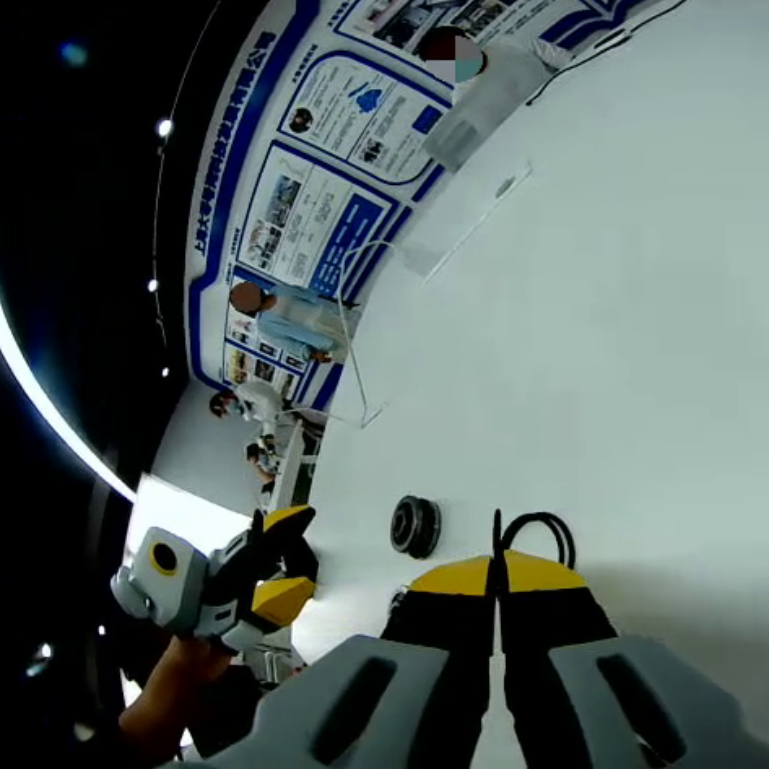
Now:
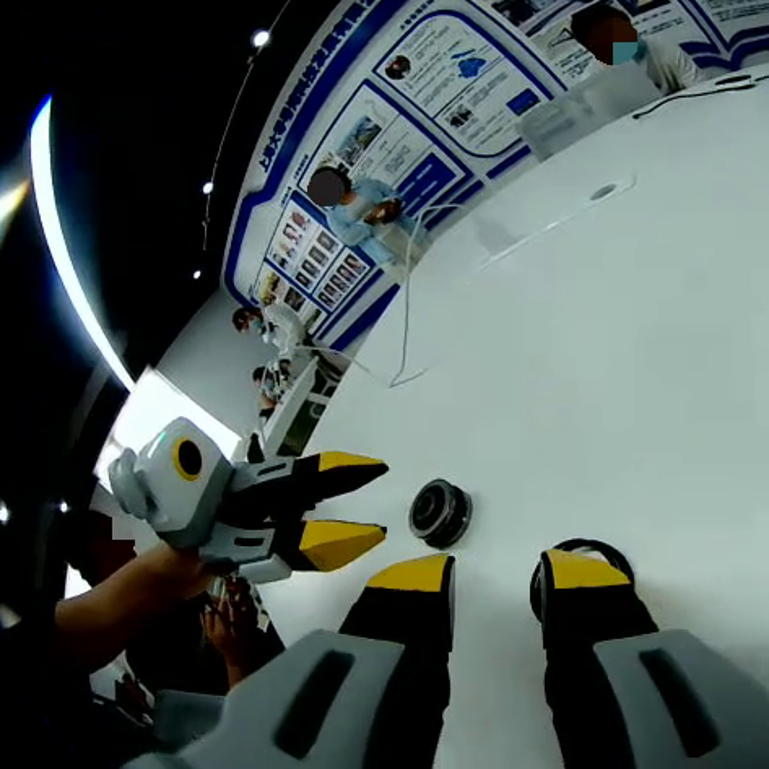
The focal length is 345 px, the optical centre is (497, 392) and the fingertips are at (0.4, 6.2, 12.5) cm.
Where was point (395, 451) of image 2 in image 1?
[374, 483]
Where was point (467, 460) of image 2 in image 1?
[430, 473]
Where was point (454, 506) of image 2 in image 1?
[422, 516]
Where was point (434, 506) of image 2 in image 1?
[406, 521]
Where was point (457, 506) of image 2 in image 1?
[425, 516]
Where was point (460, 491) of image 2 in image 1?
[427, 502]
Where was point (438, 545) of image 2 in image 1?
[420, 555]
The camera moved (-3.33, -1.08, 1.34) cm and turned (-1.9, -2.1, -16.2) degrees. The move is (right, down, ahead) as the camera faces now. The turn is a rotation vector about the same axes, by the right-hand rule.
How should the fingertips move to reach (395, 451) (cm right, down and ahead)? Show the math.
In image 1: (374, 483)
Lens distortion: too large to triangulate
Depth ≈ 33.2 cm
Right of the camera ≈ -10.2 cm
Down from the camera ≈ 5.8 cm
Offset = (right, down, depth) − fingertips = (-10.2, 5.8, 33.2) − (0.4, 6.2, 12.5) = (-10.6, -0.4, 20.7) cm
Between the fingers? no
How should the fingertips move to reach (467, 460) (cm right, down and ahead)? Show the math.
In image 1: (430, 473)
Lens distortion: small
Corrected for the turn = (430, 473) rotated by (1.9, 2.1, 16.2) degrees = (425, 441)
Shift in x = 425 − 467 = -42 px
Pixels from centre = 425 − 497 = -72 px
Depth = (focal length × move right − pixels from centre × move ahead) ÷ shift = (345 × (-3.33) − (-72) × 1.34) ÷ (-42) = (-1148.85 − (-96.48)) ÷ (-42) = -1052.37 ÷ (-42) = 25.1 cm
Right of the camera = (x − centre x) × depth ÷ focal length = (467 − 497) × 25.1 ÷ 345 = -2.2 cm
Down from the camera = (y − centre y) × depth ÷ focal length = (460 − 392) × 25.1 ÷ 345 = 4.9 cm
Offset = (right, down, depth) − fingertips = (-2.2, 4.9, 25.1) − (0.4, 6.2, 12.5) = (-2.6, -1.3, 12.6) cm
Between the fingers? no
